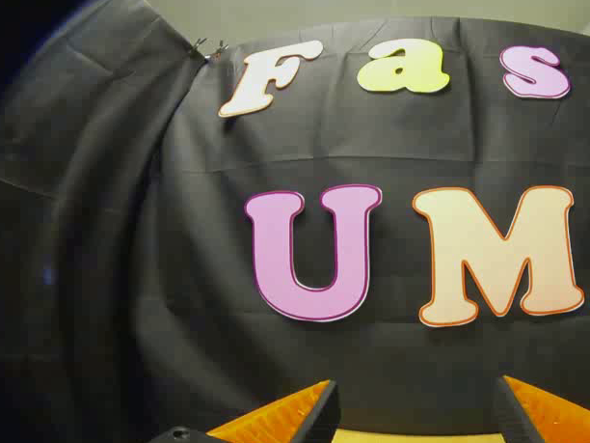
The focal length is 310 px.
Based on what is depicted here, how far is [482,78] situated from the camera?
2.002 ft

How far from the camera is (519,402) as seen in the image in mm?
79

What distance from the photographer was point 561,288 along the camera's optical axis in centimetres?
39.6

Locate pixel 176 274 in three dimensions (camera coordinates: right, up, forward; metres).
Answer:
(-0.327, -0.142, 0.775)

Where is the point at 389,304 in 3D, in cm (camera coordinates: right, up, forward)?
(17.4, -17.9, 54.3)

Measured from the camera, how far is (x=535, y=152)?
1.604 feet

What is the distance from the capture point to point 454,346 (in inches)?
18.78

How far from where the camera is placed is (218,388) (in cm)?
67.9

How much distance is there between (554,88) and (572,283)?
578 millimetres

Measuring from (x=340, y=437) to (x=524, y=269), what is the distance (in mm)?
580

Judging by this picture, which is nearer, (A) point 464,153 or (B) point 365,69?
(A) point 464,153

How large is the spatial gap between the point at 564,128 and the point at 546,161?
12.8 centimetres

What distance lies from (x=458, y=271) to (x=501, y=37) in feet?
2.733

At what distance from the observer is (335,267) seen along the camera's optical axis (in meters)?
0.599

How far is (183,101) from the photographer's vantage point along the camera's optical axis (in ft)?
3.444

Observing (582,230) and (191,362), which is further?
(191,362)

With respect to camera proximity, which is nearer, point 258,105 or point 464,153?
point 464,153

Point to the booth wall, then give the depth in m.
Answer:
[421, 362], 0.500 m
